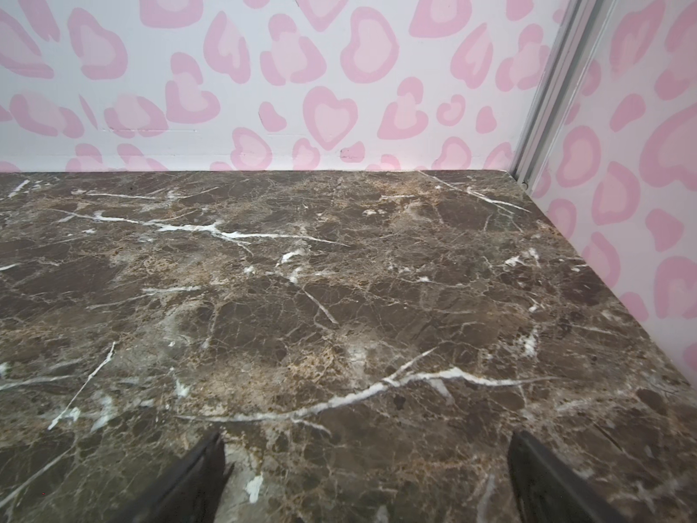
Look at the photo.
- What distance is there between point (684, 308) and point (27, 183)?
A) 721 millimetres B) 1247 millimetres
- A
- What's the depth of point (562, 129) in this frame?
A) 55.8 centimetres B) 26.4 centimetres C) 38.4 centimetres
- C
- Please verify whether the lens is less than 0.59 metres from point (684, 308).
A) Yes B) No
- A
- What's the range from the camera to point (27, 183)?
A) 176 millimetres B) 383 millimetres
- B
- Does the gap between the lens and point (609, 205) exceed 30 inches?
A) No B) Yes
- A
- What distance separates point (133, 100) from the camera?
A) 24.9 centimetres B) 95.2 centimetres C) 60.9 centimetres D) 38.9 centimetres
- D
